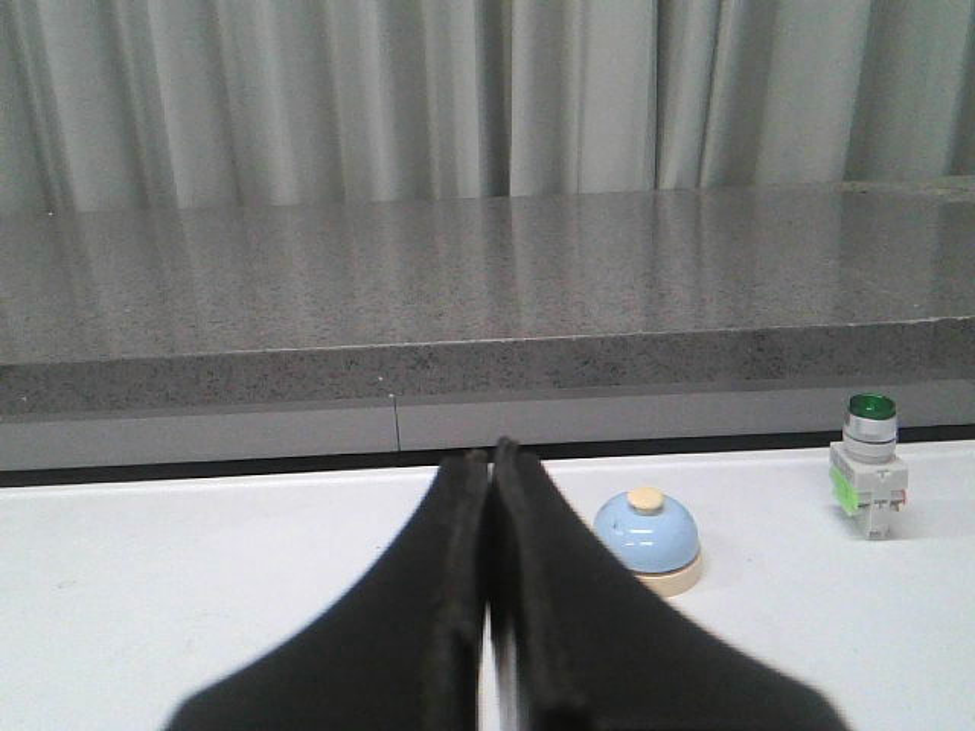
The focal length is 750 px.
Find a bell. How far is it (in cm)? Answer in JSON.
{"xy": [648, 541], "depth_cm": 40.2}
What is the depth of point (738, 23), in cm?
104.1
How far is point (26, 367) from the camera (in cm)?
50.7
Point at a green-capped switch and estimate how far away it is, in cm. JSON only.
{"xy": [869, 465], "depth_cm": 43.1}
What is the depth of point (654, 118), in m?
1.09
